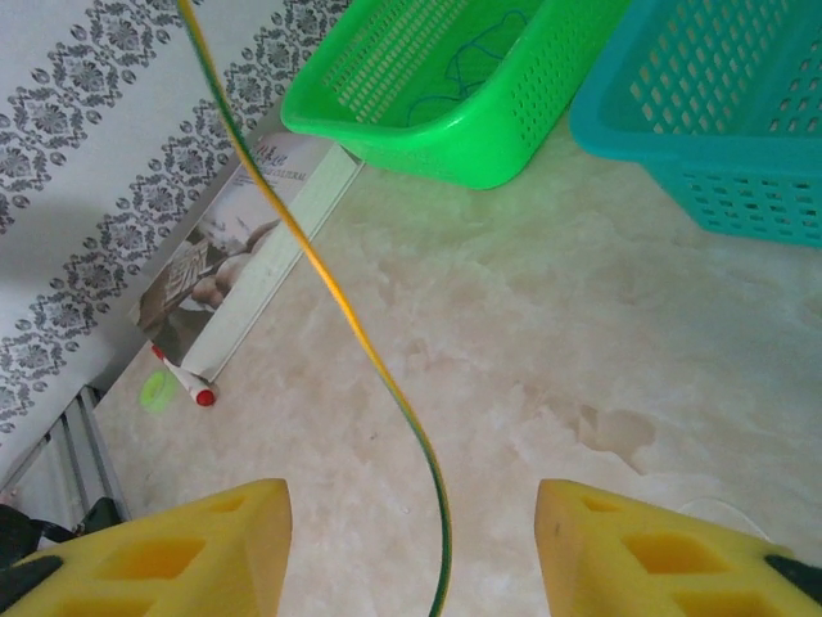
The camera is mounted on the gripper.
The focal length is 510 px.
Q: A vertical line starts at the photo's centre and slides sideways. To cross the marker at (195, 386) before reaching a side edge, which way should it slide, right or left?
A: left
Q: A vertical line starts at the photo's centre and slides sideways. To reach a side edge without ever crossing the teal basket at (700, 90), which way should it slide, right or left?
A: left
